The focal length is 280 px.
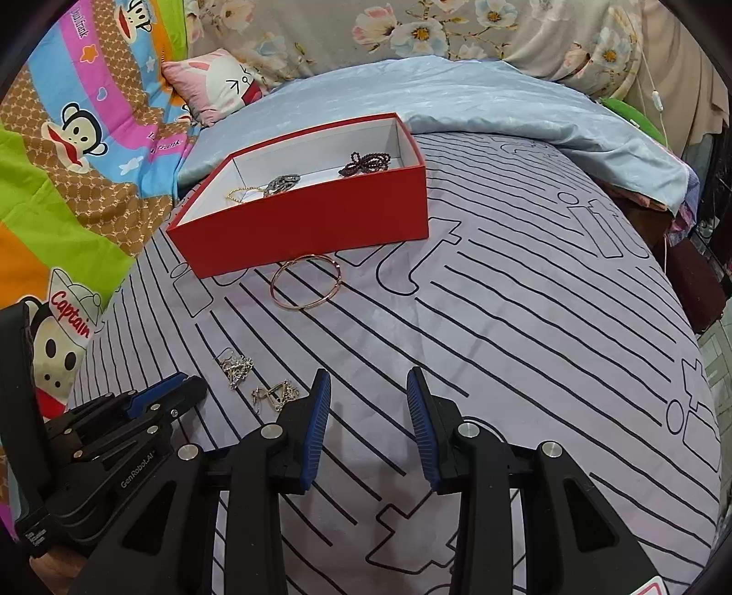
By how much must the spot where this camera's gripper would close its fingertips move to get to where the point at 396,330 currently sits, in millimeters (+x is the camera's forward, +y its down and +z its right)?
(53, -22, 18)

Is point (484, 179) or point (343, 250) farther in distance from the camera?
point (484, 179)

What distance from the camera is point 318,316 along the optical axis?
0.660 ft

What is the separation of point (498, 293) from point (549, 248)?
73mm

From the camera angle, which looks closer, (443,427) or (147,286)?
(443,427)

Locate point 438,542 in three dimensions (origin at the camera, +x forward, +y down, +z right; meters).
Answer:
(0.102, 0.116, 0.035)

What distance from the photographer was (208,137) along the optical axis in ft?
1.90

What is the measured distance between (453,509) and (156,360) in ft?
0.85

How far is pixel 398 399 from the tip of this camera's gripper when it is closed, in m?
0.03

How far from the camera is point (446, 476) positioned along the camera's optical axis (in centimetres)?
6.3

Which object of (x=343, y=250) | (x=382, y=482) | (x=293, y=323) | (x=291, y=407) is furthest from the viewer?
(x=343, y=250)

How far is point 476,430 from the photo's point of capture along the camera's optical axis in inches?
2.95

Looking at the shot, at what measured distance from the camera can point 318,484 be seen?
0.13m

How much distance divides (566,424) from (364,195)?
20.0 cm

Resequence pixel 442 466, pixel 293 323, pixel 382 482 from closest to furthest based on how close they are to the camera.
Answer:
pixel 442 466, pixel 382 482, pixel 293 323

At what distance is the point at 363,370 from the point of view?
17.0 centimetres

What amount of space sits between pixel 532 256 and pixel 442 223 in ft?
0.28

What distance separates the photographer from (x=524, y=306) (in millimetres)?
173

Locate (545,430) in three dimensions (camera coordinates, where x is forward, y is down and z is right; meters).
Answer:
(0.124, 0.068, 0.099)

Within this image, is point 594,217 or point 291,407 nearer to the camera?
point 291,407

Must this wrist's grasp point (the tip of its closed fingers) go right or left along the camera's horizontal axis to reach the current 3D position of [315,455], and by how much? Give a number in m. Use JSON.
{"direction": "left", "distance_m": 0.018}

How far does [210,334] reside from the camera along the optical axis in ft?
0.69

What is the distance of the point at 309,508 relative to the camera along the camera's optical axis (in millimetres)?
122

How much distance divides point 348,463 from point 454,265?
6.09 inches

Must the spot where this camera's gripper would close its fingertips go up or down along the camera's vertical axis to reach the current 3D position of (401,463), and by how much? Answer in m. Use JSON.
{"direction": "down", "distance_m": 0.045}

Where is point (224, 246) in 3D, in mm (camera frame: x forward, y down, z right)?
(223, -54, -126)

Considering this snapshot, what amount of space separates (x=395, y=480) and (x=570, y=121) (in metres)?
0.61
